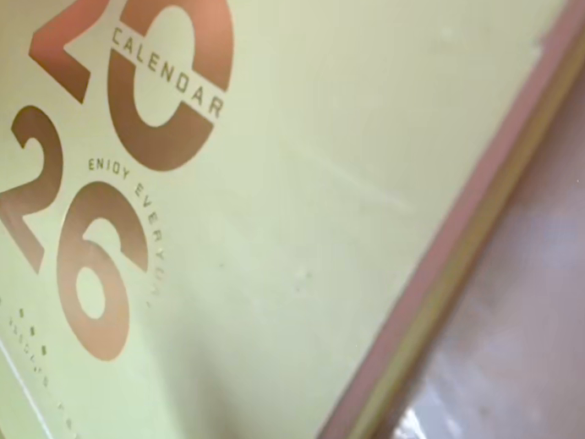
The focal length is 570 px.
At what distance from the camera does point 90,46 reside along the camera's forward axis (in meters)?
0.115

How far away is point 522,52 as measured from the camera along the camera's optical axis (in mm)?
69

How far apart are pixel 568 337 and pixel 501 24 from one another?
40 mm

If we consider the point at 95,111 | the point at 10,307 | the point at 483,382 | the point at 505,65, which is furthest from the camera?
the point at 10,307

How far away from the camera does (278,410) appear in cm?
9.5

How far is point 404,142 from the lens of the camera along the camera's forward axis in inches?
3.08

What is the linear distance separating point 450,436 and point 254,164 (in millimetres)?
49

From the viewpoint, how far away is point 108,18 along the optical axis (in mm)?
111

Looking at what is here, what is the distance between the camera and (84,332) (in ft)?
0.413

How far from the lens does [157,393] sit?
0.367 feet

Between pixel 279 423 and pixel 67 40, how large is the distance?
8.8 cm

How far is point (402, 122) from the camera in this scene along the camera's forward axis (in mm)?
78

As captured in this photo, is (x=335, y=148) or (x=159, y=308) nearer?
(x=335, y=148)

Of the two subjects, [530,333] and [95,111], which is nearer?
[530,333]

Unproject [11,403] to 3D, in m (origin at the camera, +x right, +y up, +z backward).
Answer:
(-0.083, -0.051, -0.156)

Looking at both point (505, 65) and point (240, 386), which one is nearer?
point (505, 65)

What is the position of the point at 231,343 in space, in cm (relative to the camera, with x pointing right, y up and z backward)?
(-1.1, -2.0, -9.9)

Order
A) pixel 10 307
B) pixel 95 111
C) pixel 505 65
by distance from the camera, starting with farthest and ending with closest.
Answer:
pixel 10 307
pixel 95 111
pixel 505 65

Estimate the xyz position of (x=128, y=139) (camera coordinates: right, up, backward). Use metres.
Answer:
(-0.033, 0.015, -0.110)

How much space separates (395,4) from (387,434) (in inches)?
2.50

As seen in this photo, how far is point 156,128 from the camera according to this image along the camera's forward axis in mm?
105

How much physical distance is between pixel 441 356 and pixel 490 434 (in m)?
0.011
